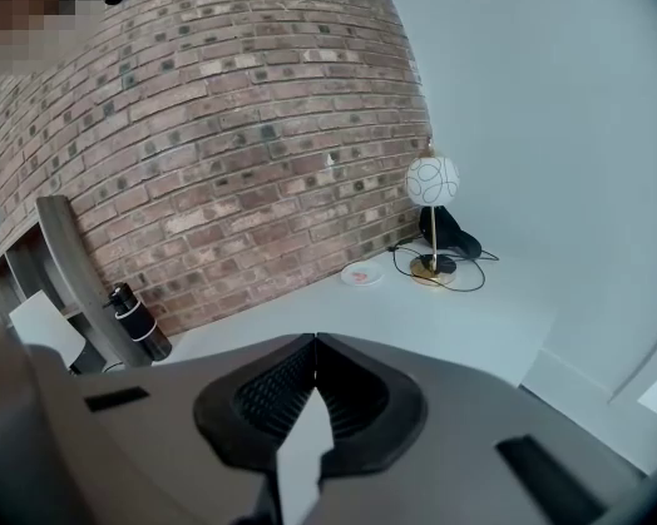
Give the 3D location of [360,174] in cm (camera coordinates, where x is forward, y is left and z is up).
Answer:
(62.6, -11.7, 30.8)

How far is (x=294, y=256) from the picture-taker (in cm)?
63.2

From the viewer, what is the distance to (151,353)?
0.420 metres

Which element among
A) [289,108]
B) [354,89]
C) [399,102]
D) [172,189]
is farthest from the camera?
[399,102]

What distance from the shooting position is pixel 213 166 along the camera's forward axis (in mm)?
430

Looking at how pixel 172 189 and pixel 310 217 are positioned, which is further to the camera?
pixel 310 217

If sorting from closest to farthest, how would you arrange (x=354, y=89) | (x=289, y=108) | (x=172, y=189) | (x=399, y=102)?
1. (x=172, y=189)
2. (x=289, y=108)
3. (x=354, y=89)
4. (x=399, y=102)

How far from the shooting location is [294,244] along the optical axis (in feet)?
2.025

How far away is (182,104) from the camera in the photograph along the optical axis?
0.326m

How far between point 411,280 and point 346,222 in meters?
0.296

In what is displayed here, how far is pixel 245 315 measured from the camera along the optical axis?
1.978 ft

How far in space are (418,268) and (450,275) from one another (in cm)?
10.5

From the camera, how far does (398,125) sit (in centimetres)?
61.7

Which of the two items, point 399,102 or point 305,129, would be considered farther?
point 399,102

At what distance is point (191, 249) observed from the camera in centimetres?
48.4

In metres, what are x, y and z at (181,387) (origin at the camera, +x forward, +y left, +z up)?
(0.048, 0.048, -0.044)

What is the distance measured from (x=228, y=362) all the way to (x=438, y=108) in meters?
1.014

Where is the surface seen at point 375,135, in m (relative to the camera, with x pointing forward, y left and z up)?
(0.595, -0.178, 0.454)

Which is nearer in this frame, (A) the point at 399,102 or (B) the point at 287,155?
(B) the point at 287,155

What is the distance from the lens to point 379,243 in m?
0.768

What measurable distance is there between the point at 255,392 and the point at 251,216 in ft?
1.774

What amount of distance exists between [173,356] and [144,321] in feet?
0.470

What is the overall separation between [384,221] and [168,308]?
2.796 feet
